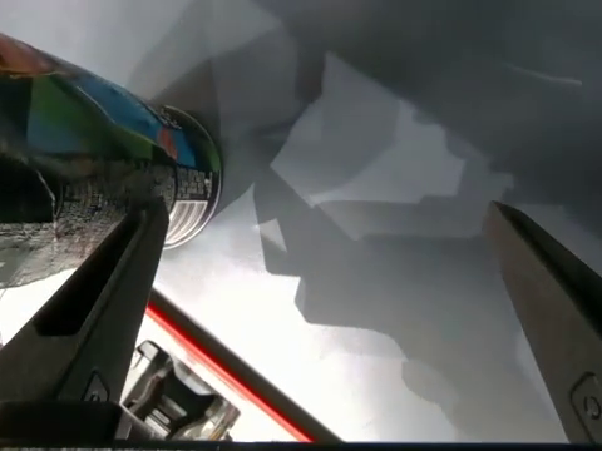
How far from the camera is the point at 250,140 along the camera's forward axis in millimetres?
203

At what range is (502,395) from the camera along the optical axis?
18.1cm

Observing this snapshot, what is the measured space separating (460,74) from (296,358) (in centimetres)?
15.4

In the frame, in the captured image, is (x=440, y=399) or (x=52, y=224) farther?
(x=440, y=399)

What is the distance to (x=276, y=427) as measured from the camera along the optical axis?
197mm

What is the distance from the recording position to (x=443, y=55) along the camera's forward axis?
0.19 m

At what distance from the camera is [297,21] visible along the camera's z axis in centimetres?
20.2

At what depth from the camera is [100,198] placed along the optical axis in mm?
114

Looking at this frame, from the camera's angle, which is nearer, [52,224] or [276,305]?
[52,224]

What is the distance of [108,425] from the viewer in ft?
0.20

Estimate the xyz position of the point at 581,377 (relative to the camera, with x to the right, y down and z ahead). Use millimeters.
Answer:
(56, 31, 82)

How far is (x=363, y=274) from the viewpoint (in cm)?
19.3

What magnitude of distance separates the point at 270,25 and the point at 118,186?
0.417ft

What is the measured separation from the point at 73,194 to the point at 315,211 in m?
0.11

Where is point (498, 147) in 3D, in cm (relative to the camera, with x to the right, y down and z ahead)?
(9.0, -3.6, 18.6)

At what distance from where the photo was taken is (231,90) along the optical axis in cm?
20.6

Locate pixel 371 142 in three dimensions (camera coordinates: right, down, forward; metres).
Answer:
(0.034, -0.040, 0.194)

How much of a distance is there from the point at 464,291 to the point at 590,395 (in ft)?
0.35

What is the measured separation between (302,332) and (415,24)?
0.513 ft
